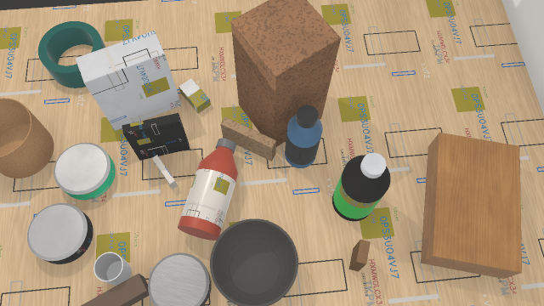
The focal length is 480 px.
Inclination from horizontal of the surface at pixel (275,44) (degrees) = 0
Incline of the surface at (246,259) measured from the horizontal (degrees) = 0
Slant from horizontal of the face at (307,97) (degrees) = 90
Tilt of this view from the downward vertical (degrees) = 23
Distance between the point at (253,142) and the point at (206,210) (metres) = 0.131
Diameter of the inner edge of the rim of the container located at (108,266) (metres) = 0.037
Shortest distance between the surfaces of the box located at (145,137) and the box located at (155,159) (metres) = 0.008
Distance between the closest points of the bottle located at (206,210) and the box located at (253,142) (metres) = 0.012
